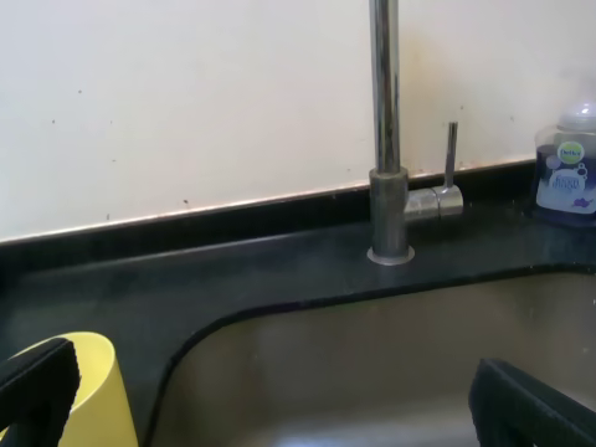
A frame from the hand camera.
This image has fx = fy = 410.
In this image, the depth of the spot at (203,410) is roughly 36.0 centimeters.
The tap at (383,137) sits 38.8 centimeters from the camera.
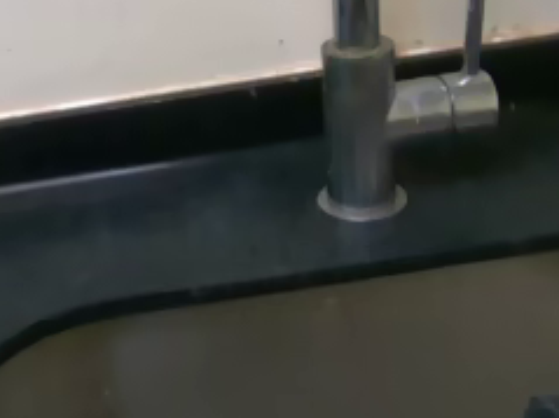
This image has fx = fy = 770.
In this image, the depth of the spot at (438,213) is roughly 44.7 centimeters.
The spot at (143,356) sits 40.3 centimeters from the camera.
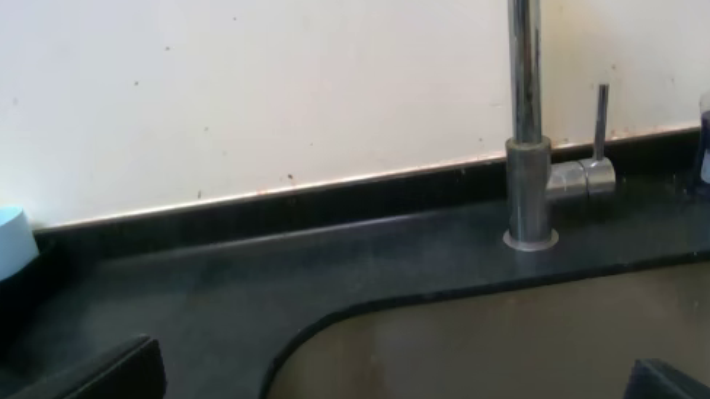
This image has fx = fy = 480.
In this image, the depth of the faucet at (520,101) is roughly 37.5 centimeters.
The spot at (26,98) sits 48.9 centimeters from the camera.
